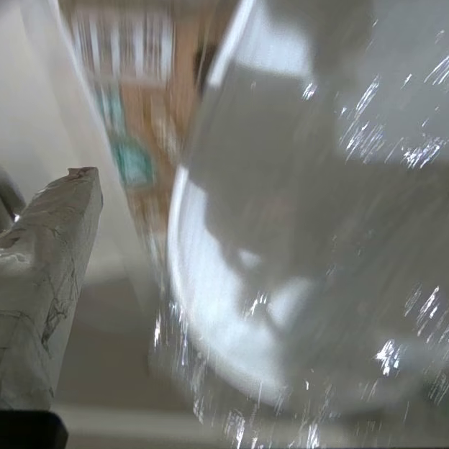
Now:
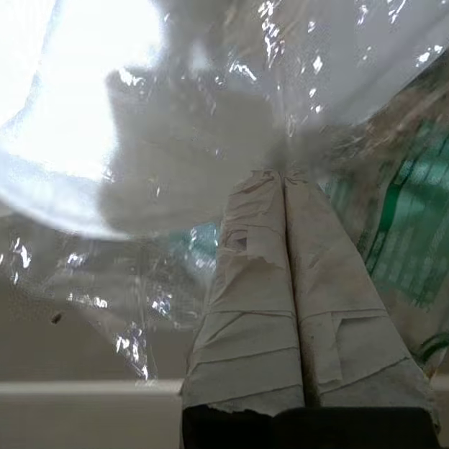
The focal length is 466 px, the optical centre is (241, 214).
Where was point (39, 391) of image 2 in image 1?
[128, 427]
